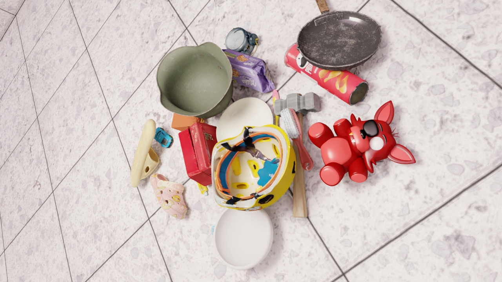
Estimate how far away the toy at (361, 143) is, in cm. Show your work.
Edges: (320, 178), (410, 151)
True size across the line of sight ≈ 21.2 cm
Apparent size = √((410 − 320)² + (178 − 151)²) = 94 px
Focal length ≈ 360 px
Depth = focal length × true size / apparent size = 360 × 21.2 / 94 = 81.2 cm
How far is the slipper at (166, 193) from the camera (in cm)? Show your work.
Edges: (161, 174), (179, 219)
True size across the line of sight ≈ 15.3 cm
Apparent size = √((179 − 161)² + (219 − 174)²) = 48 px
Depth = focal length × true size / apparent size = 360 × 15.3 / 48 = 114.8 cm
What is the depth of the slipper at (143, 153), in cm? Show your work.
Edges: (152, 119), (135, 187)
True size across the line of sight ≈ 24.6 cm
Apparent size = √((152 − 135)² + (187 − 119)²) = 70 px
Depth = focal length × true size / apparent size = 360 × 24.6 / 70 = 126.5 cm
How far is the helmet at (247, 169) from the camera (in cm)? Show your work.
Edges: (254, 126), (254, 210)
True size across the line of sight ≈ 21.2 cm
Apparent size = 210 − 126 = 84 px
Depth = focal length × true size / apparent size = 360 × 21.2 / 84 = 90.9 cm
